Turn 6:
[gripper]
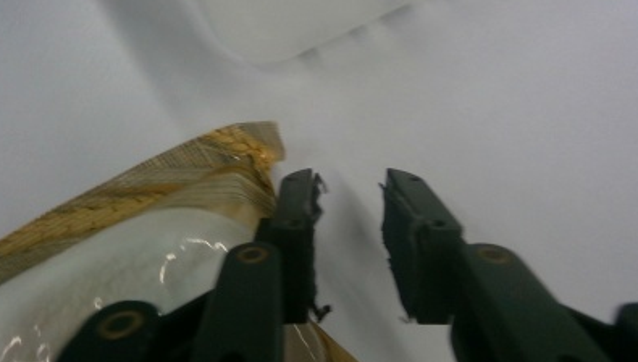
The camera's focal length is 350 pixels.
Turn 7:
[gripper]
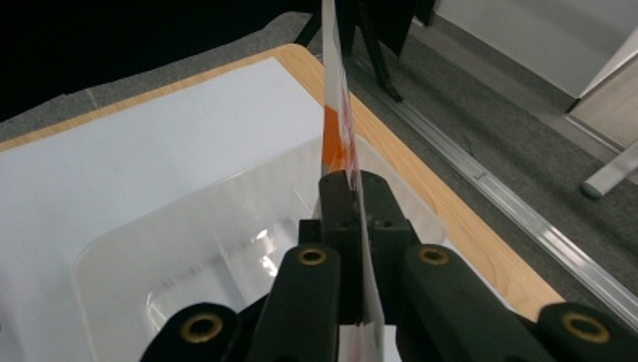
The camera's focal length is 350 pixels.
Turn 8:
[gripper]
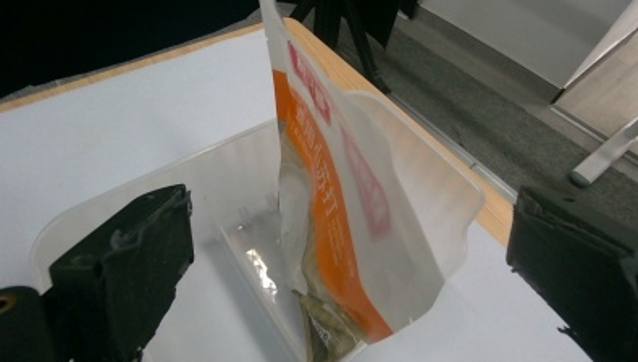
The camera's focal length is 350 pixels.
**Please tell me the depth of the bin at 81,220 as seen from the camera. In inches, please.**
Looks like 7.7 inches.

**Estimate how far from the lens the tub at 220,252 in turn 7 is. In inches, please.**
It's roughly 12.9 inches from the lens.

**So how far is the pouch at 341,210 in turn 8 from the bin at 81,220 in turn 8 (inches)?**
About 5.9 inches.

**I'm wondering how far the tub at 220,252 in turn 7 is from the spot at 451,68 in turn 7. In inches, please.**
Just about 59.7 inches.

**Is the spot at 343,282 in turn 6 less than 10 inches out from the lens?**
Yes.

